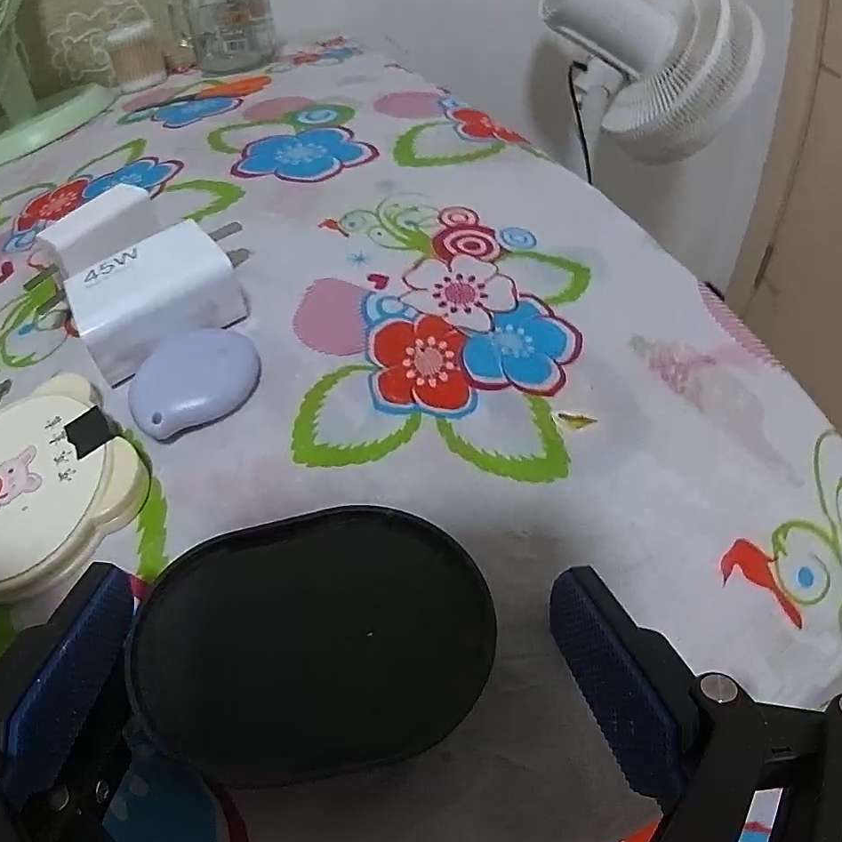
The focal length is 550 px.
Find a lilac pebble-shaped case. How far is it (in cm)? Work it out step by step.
Position in the image: (194, 372)
Edge pixels: (129, 406), (256, 351)
Span in the image = sqrt((256 - 129)^2 + (406 - 351)^2) = 138 px
Actual span: about 4.3 cm
Depth = focal length * actual span / span in the image = 550 * 4.3 / 138 = 17.1 cm
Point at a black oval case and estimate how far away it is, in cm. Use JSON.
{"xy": [312, 633], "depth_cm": 9.7}
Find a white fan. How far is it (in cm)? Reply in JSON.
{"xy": [665, 60], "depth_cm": 45.0}
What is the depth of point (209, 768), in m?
0.082
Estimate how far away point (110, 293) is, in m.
0.171
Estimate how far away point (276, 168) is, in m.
0.275
